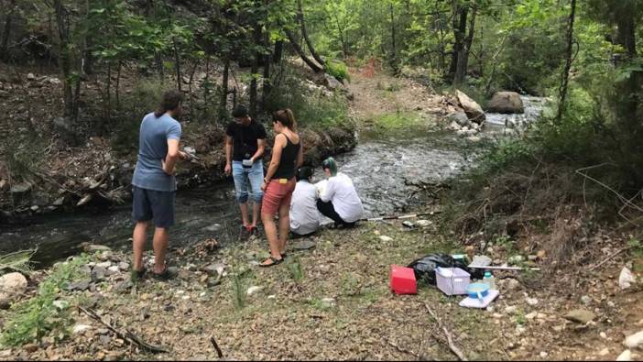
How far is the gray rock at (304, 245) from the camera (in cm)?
645.3
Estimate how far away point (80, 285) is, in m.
5.400
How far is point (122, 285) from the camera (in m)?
5.330
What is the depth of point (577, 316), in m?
3.801
